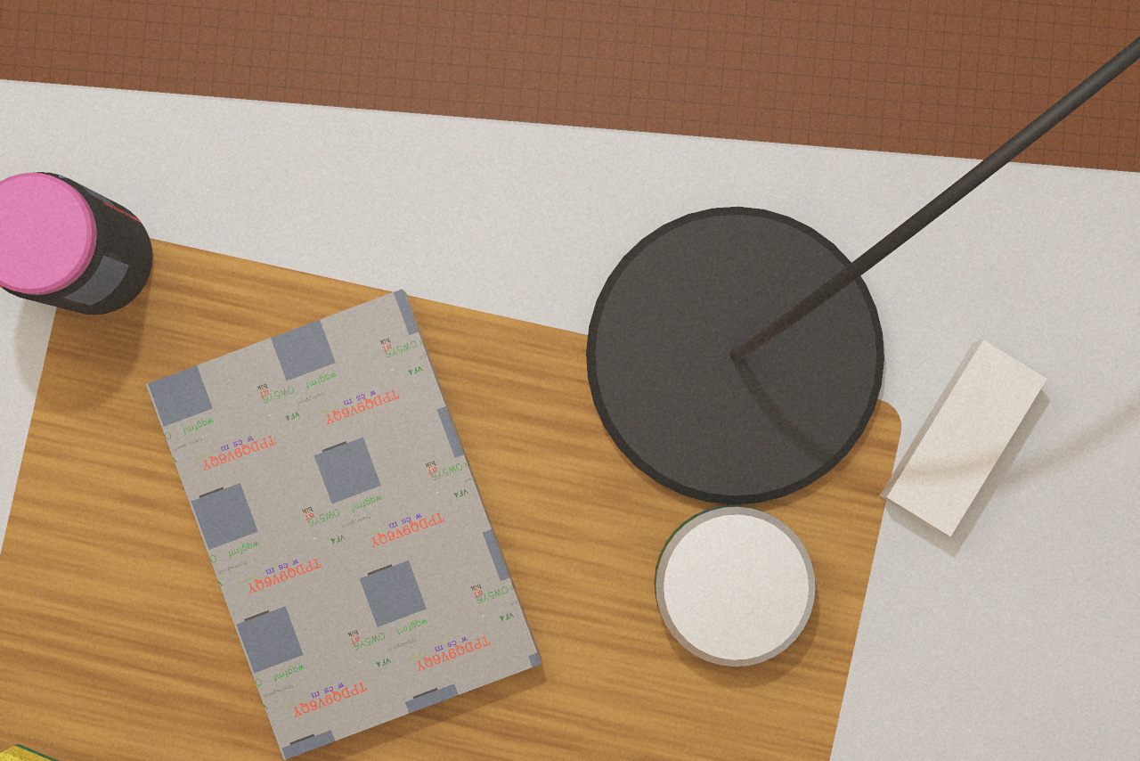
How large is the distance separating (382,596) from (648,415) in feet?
0.567

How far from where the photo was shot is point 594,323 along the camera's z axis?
3.849 feet

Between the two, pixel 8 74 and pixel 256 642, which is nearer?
pixel 256 642

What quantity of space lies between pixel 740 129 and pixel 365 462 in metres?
0.919

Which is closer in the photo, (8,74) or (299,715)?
(299,715)

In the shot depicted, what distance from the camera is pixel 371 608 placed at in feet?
3.800

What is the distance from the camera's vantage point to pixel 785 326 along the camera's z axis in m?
1.016

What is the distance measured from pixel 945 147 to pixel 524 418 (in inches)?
36.19

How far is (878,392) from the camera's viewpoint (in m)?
1.174

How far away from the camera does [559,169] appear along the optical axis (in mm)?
1192

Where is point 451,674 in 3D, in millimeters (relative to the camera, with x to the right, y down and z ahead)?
(-63, 157, 1157)

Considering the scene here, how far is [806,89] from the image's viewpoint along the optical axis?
78.61 inches

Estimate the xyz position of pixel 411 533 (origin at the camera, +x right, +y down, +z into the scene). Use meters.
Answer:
(-0.085, 0.082, 1.159)

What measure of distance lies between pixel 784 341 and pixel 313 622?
29.5cm

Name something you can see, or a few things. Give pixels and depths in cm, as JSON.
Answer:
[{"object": "can", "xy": [734, 585], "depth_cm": 115.0}, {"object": "block", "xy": [963, 437], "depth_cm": 115.7}]

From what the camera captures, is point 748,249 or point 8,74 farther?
point 8,74

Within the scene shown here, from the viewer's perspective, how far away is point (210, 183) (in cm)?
119.2

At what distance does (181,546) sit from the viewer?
1.186 metres
